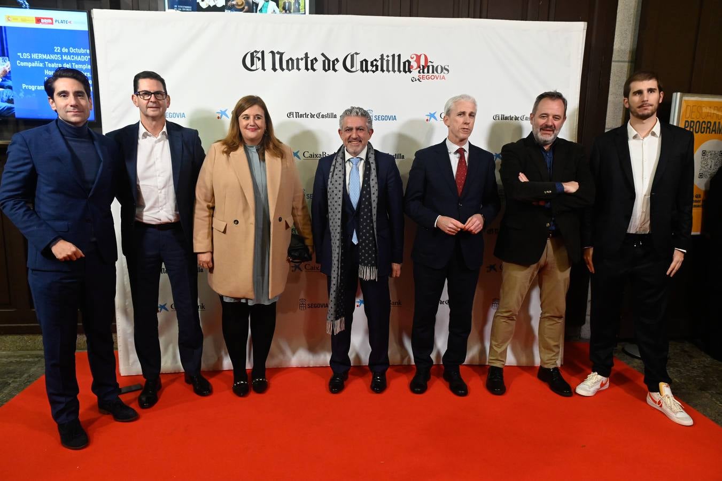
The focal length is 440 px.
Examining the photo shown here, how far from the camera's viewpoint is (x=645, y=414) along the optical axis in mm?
2707

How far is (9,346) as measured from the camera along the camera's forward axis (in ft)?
12.3

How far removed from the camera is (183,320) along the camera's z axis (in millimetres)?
2801

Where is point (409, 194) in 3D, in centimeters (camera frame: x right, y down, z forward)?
(31, -29, 284)

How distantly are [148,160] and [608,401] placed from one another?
3219 mm

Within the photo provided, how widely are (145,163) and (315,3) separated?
1.73 m

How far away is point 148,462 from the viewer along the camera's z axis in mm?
2223

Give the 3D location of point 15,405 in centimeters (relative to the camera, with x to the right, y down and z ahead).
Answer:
(-214, 102, 274)

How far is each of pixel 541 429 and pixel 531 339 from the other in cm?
98

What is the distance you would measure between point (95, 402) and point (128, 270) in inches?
33.8

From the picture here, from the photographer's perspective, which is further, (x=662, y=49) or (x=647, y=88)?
(x=662, y=49)

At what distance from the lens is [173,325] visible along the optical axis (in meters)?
3.23

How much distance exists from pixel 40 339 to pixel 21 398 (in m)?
1.19

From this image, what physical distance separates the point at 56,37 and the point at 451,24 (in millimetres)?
2987

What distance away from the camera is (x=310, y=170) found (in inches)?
126

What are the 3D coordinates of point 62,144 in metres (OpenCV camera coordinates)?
(-1.50, -0.48, 2.22)

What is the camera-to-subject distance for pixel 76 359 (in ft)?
11.2

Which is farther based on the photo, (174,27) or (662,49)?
(662,49)

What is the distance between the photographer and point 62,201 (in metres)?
2.23

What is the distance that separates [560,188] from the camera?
8.71 feet

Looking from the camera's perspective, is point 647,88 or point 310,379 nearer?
point 647,88
